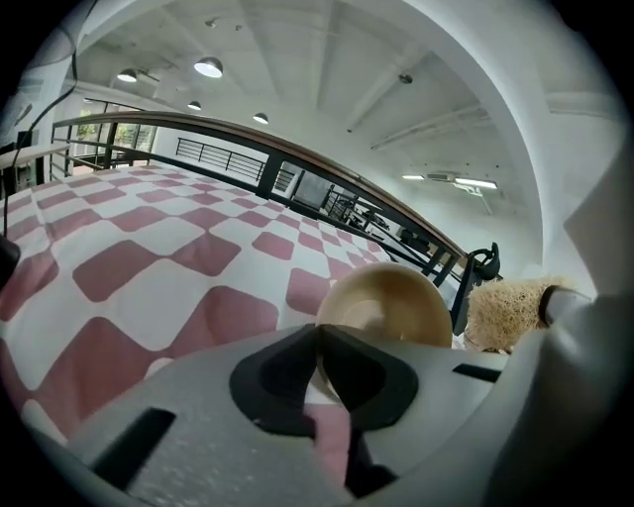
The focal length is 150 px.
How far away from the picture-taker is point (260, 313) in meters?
0.131

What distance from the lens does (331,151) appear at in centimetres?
535.9

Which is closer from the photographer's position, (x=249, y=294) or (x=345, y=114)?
(x=249, y=294)

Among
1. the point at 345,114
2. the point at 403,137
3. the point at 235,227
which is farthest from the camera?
the point at 345,114

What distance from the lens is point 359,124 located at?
4.181m

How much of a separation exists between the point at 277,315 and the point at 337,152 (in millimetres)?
6693

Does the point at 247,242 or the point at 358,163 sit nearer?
the point at 247,242

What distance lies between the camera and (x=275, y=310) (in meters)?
0.143

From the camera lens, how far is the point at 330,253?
34.3 cm

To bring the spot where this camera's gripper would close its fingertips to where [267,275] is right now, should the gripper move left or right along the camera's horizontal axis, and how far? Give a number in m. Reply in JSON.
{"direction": "left", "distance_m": 0.070}

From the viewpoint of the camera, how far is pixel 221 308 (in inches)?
4.55

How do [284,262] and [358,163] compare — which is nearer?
[284,262]

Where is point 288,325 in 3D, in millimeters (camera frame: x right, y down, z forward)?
(-27, 72, 134)

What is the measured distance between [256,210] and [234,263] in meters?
0.244

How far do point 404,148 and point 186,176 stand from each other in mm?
5796

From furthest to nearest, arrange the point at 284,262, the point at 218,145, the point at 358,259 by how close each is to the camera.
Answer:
the point at 218,145
the point at 358,259
the point at 284,262

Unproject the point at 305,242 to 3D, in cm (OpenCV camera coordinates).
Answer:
(-2.5, -2.0, 33.7)

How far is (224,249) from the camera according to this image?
0.187 meters

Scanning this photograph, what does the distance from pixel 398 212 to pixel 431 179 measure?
16.274 feet

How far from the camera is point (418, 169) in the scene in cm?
459.1

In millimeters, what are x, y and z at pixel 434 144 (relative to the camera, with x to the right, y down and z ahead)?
(3122, -2849, 2847)

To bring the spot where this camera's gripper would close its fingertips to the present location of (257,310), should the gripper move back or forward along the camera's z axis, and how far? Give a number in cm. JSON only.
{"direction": "forward", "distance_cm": 2.3}

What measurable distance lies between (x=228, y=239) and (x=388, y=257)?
535mm

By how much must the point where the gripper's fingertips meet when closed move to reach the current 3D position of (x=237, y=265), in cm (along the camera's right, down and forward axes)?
(-10.6, -3.5, 6.2)

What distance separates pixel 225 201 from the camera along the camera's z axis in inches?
13.26

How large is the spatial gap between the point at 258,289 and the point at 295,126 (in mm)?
6729

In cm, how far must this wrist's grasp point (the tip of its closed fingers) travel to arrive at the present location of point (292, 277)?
10.4
